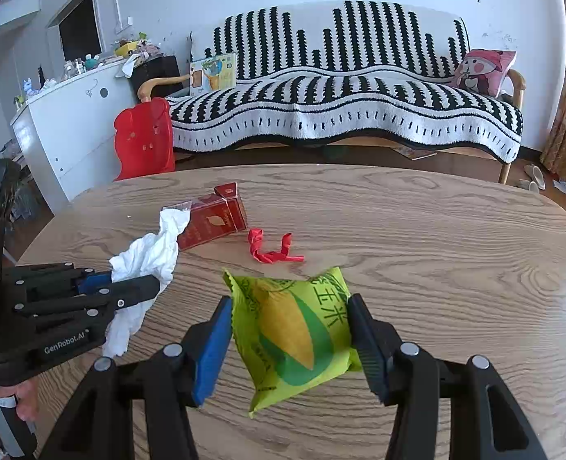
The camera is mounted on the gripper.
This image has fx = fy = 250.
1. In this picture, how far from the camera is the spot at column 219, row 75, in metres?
1.172
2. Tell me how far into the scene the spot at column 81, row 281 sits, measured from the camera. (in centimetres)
14.0
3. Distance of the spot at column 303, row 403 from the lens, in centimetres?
14.5
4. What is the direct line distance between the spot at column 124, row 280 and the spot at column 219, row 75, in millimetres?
1379
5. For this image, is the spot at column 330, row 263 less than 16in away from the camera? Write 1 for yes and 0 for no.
1
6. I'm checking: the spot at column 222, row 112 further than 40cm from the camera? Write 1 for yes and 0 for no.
1
